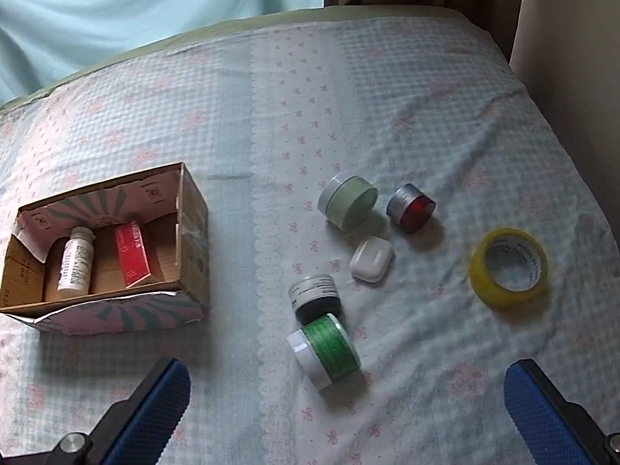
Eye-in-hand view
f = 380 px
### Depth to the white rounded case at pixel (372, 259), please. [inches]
18.0 inches.

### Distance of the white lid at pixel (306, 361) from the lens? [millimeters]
361 millimeters.

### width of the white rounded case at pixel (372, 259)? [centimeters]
4.6 centimeters.

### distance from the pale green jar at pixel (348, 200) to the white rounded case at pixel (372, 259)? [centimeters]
7.8 centimeters.

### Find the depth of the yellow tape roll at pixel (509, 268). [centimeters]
45.5 centimeters.

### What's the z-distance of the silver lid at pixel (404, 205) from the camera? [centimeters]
45.7 centimeters.

